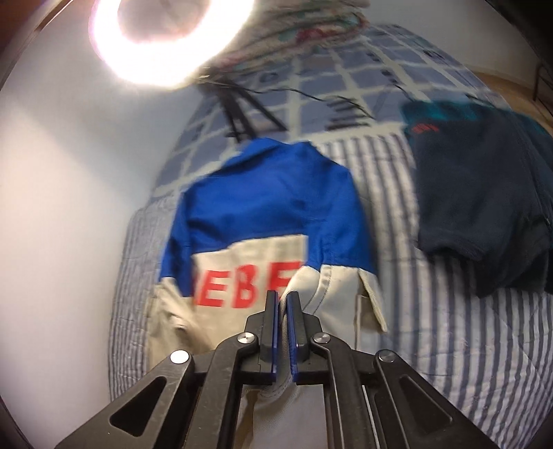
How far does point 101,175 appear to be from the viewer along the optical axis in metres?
0.387

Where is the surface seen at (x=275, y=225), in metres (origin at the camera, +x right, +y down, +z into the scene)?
(-0.003, -0.018, 0.269)

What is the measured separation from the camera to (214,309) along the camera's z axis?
0.824 ft

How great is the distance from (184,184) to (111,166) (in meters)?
0.226

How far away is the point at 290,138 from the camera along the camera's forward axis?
38.8 centimetres

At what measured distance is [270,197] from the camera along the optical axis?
0.958ft

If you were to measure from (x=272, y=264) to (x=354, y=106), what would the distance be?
366mm

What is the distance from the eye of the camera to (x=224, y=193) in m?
0.341

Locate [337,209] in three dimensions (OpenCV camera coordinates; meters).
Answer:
(0.067, -0.035, 0.234)

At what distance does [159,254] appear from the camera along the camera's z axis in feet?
1.299

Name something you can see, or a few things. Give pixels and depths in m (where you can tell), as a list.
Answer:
- striped bedspread [450, 346]
- jacket [273, 199]: 0.286 m
- tripod [242, 114]
- red letters [242, 286]: 0.251 m
- dark navy garment [484, 193]
- ring light [173, 38]

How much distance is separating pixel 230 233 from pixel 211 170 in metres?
0.231

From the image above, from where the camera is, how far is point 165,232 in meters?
0.416

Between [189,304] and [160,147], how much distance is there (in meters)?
0.557

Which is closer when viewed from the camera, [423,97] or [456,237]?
[456,237]

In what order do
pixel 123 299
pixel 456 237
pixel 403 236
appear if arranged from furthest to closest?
1. pixel 123 299
2. pixel 403 236
3. pixel 456 237

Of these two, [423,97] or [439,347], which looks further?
[423,97]

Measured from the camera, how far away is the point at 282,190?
0.291 metres
